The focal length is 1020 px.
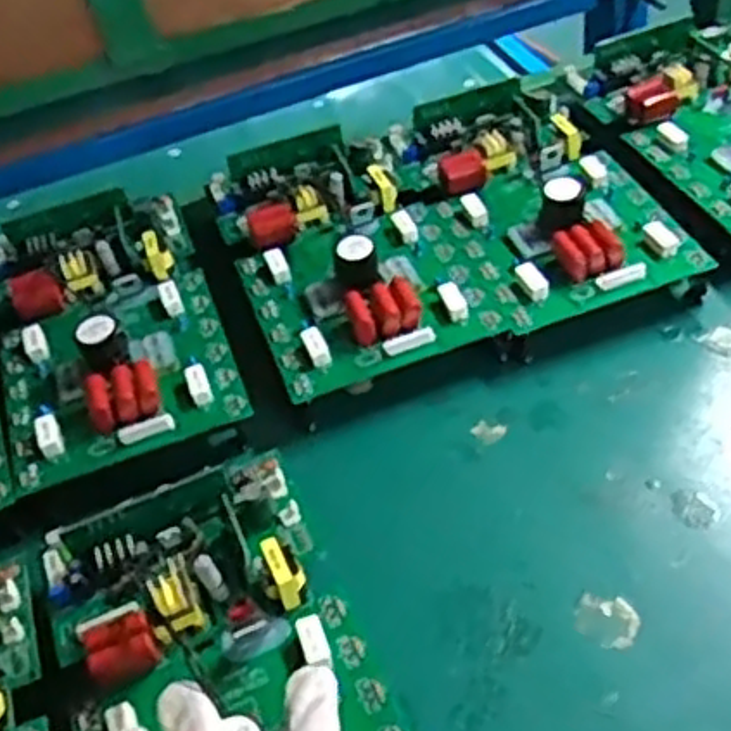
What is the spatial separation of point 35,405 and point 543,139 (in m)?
0.355

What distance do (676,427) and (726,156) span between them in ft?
0.654

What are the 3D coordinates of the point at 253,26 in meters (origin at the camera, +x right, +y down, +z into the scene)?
(-0.069, -0.212, 0.651)

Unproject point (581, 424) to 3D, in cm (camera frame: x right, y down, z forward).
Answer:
(11.5, 3.2, 53.3)

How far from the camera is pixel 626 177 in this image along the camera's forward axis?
62.9 cm

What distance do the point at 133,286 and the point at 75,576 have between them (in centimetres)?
20.4

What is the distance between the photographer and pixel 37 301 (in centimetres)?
61.8

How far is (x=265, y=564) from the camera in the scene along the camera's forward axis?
445mm

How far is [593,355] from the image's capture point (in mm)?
569

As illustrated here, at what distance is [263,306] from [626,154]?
257 mm

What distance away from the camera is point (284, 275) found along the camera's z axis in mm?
606

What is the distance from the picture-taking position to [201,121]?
85.5 centimetres

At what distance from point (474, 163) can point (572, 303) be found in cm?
13.3

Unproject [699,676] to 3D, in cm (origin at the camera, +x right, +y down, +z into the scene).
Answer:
(14.3, 13.4, 42.5)

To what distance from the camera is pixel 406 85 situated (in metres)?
1.017

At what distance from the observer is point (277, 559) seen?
17.41 inches

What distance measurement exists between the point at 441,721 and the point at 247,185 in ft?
1.206

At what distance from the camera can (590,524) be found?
49.1 cm
